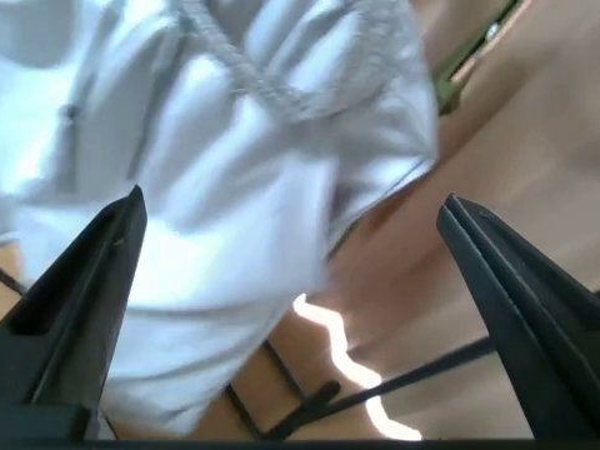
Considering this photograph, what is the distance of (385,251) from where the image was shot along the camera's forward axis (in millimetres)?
851

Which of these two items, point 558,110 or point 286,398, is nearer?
point 558,110

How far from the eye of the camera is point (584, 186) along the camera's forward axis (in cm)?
55.9

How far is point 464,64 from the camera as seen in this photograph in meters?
0.589

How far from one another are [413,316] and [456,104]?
1.491ft

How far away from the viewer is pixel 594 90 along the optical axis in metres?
0.507

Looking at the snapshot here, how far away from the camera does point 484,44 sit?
1.843 feet

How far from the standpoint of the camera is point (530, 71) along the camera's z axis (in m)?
0.541

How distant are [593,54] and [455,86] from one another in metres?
0.156

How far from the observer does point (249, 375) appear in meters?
1.027

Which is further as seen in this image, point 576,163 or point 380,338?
point 380,338

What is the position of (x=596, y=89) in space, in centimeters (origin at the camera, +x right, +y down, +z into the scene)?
(34.6, -15.9, 50.5)

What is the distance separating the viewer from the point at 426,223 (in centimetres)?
75.4

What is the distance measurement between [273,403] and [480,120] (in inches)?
30.97

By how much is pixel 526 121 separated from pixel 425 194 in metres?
0.198

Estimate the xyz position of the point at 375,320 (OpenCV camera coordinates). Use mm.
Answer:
(174, 223, 969)

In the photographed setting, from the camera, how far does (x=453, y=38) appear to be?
59.2cm

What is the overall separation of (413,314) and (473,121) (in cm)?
43.2

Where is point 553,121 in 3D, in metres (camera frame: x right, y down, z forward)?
(0.323, -0.132, 0.549)

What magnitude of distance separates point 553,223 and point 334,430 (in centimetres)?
72.2
